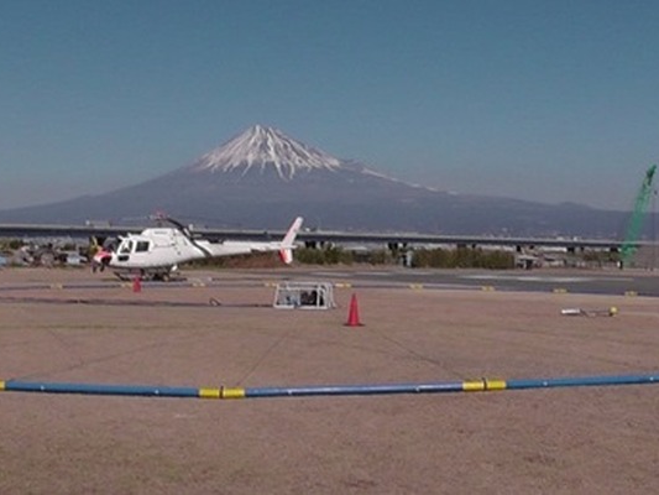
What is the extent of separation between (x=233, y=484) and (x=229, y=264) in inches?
2657

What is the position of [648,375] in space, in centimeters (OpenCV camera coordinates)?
(468, 188, 1502)

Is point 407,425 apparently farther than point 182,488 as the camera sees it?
Yes

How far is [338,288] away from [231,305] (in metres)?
11.6

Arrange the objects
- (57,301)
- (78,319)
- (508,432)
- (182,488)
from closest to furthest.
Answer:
(182,488)
(508,432)
(78,319)
(57,301)

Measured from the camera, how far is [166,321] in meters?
23.8

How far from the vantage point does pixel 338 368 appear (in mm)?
15811

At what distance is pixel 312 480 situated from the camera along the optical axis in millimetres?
8663

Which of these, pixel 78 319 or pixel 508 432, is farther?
pixel 78 319

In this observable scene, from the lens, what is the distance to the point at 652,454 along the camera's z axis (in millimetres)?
9779

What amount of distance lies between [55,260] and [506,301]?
52.6 meters

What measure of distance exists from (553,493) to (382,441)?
2.34 m

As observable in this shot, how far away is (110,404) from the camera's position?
12.4m

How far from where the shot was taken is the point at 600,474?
29.4 feet

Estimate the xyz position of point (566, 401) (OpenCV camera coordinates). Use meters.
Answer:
(2.99, 1.94, 12.87)

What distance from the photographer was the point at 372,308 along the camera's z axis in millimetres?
29064

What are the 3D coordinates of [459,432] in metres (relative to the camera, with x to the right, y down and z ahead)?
(1.37, 1.95, 10.76)

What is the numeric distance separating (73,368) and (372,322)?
32.8 feet

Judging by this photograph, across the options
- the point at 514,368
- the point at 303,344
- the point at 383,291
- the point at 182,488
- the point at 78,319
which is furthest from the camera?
the point at 383,291

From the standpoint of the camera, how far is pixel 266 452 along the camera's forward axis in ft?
32.0

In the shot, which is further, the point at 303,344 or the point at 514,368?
the point at 303,344

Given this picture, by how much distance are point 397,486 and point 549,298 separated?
28421mm

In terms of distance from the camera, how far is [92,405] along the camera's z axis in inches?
482
